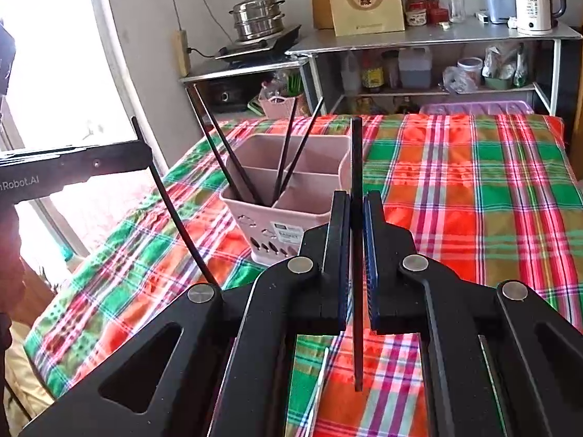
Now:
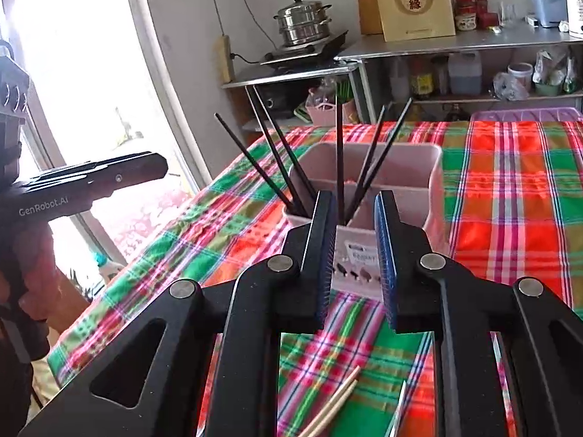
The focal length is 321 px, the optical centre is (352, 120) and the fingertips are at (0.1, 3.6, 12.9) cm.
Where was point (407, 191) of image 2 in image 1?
[324, 177]
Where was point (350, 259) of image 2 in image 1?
[278, 238]
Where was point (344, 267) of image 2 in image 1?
[275, 245]
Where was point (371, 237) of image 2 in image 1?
[297, 218]
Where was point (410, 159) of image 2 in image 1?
[334, 149]
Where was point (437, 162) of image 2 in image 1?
[349, 152]
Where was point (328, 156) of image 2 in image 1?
[258, 146]
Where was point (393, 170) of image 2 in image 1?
[316, 160]
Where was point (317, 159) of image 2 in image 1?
[249, 149]
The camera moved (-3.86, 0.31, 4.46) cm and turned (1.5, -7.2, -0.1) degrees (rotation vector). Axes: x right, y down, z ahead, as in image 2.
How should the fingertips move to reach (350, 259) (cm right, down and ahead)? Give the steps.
Match in image 1: (278, 238)
Lens distortion: too large to triangulate
Depth by eye: about 29.2 cm
Right of the camera: about -0.2 cm
Down from the camera: about 13.5 cm
From the fingertips = (right, down, depth) - fingertips = (-0.2, 13.5, 29.2) - (0.1, 3.6, 12.9) = (-0.3, 9.9, 16.3) cm
Between the fingers? no
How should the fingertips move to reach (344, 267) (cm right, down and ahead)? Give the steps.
Match in image 1: (275, 245)
Lens distortion: too large to triangulate
Depth by eye: about 30.5 cm
Right of the camera: about -0.8 cm
Down from the camera: about 15.0 cm
From the fingertips = (right, down, depth) - fingertips = (-0.8, 15.0, 30.5) - (0.1, 3.6, 12.9) = (-0.9, 11.4, 17.6) cm
Between the fingers? no
